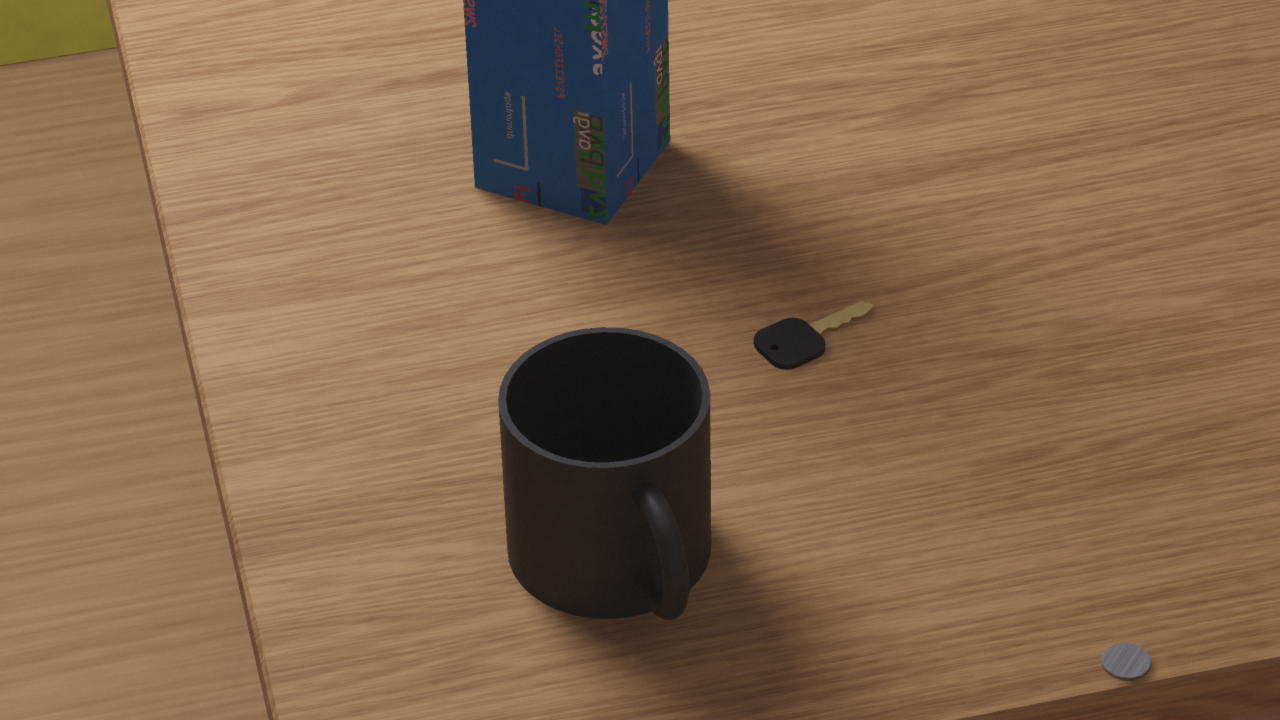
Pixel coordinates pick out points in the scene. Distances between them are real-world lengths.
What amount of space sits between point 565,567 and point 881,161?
1.039 ft

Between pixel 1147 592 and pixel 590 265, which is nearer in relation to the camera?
pixel 1147 592

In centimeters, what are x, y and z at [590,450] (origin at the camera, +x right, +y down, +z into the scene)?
(-2.0, 3.6, 142.1)

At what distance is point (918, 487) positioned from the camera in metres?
1.427

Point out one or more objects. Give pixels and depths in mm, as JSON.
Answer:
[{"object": "coin", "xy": [1126, 662], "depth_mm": 1348}]

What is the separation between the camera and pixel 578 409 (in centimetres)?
140.4

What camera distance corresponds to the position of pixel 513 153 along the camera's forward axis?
1.555 metres

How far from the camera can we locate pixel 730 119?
5.299 feet

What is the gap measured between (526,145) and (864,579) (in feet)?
0.914

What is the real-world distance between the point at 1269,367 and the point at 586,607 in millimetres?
318

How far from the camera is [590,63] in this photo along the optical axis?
1502mm

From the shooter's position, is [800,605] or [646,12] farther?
[646,12]

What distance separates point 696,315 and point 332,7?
28.8 centimetres

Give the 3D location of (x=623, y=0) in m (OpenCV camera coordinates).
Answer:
(-0.007, -0.153, 1.503)

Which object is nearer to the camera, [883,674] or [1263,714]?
[883,674]

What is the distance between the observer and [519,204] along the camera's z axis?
1571mm

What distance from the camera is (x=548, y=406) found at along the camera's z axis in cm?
139.5

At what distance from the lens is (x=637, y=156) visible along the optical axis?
1.569 metres
